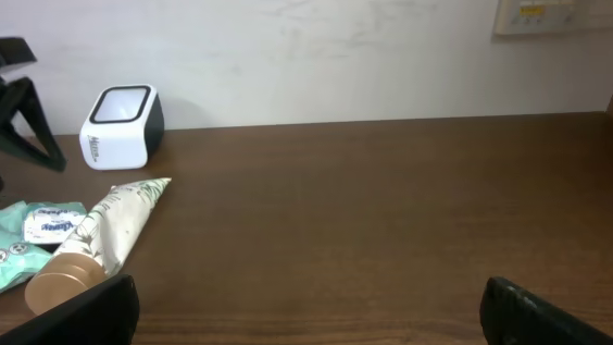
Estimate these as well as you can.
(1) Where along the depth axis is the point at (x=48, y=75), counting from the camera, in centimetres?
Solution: I'd estimate 57.7 centimetres.
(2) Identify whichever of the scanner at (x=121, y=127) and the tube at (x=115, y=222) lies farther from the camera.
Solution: The scanner sits farther back.
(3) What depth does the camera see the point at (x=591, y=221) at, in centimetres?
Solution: It's roughly 38.1 centimetres from the lens.
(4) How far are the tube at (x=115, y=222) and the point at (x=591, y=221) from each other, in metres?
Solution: About 0.504 metres apart.
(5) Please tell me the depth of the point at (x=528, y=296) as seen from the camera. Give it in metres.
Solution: About 0.079 metres from the camera.
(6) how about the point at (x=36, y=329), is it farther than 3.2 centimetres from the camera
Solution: Yes.
